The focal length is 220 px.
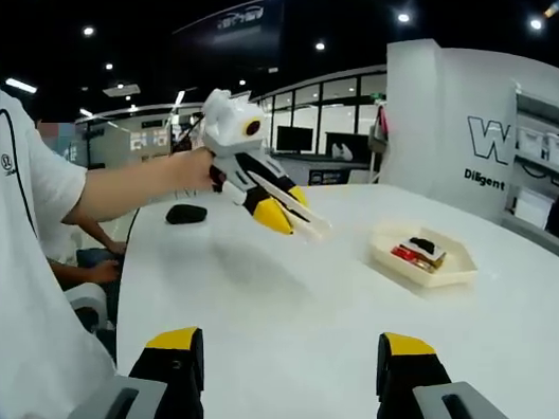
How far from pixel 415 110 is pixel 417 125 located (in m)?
0.187

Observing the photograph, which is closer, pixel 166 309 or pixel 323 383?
pixel 323 383

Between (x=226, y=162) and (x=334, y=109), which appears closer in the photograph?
(x=226, y=162)

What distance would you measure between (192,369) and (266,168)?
258 mm

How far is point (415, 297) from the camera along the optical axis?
243mm

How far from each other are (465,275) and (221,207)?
56.7cm

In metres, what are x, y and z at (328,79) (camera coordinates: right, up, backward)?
(0.992, 2.747, -4.038)

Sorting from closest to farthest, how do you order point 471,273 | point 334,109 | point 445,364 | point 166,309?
point 445,364
point 166,309
point 471,273
point 334,109

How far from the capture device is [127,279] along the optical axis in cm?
25.5

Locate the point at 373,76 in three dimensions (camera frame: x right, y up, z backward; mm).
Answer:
(1626, 2429, -3233)

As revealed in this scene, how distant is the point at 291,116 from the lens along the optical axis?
507.1cm

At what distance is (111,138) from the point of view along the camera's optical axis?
12.481 feet

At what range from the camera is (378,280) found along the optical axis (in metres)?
0.286

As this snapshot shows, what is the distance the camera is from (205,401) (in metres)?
0.115

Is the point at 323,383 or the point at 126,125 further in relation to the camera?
the point at 126,125

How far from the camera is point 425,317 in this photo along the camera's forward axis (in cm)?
20.3

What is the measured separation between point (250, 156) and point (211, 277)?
0.174 metres

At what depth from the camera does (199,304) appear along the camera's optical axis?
0.754 ft

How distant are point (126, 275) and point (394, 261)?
0.401m

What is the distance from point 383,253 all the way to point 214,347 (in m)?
0.267

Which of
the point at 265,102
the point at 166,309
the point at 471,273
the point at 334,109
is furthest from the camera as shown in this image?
the point at 265,102

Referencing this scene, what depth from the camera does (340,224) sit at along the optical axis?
0.500 meters

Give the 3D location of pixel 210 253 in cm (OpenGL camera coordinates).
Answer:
(-11.4, -7.1, -34.9)
